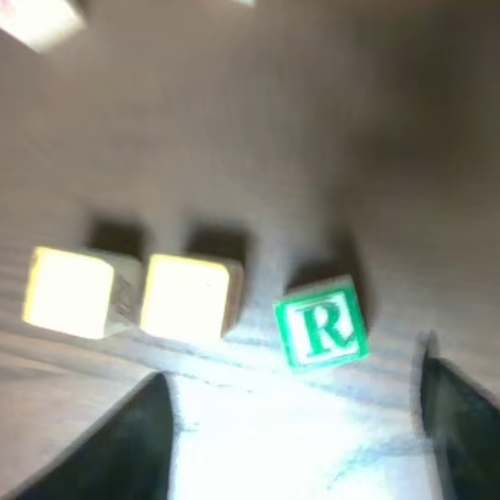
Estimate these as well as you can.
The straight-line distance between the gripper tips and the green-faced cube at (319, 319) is 7.6 cm.
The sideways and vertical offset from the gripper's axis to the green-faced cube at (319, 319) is 1.1 cm right and 2.6 cm down.
